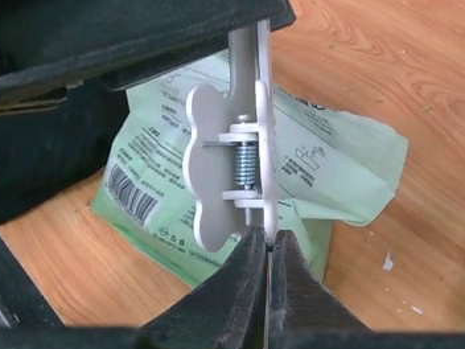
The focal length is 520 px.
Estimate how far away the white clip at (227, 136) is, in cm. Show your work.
True size ≈ 2.2 cm
Endpoints: (191, 138), (272, 134)
Size in pixels = √((272 − 191)² + (138 − 134)²) = 81 px
Distance = focal length × true size ÷ size in pixels = 520 × 2.2 ÷ 81 = 14.1 cm
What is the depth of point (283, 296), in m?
0.09
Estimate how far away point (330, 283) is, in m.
0.41
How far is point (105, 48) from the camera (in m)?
0.13
